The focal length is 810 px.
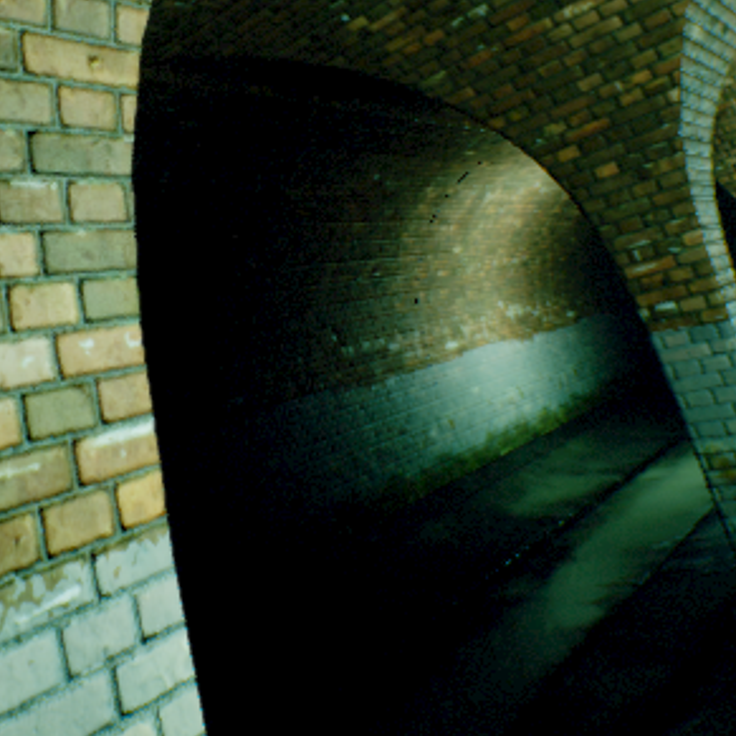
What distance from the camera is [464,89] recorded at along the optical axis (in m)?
5.28

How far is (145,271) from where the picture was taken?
7.64 meters

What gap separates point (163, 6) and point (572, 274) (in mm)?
14292

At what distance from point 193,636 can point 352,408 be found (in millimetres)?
3774

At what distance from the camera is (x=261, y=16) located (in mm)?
4767

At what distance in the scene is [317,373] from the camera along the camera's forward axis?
10.2 meters

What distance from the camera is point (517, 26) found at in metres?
4.88

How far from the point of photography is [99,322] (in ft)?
4.75

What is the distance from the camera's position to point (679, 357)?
5493 mm

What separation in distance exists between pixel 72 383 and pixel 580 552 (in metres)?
9.36

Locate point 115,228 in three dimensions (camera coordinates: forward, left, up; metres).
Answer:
(1.49, 0.49, 0.27)

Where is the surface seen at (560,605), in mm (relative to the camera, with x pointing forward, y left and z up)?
(8523, -1648, -2081)

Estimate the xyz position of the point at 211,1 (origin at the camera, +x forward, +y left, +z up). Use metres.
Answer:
(4.48, 0.92, 2.20)

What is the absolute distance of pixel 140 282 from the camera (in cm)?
763

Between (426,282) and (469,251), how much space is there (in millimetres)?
1363

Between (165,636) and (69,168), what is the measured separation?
86cm

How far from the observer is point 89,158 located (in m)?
1.45
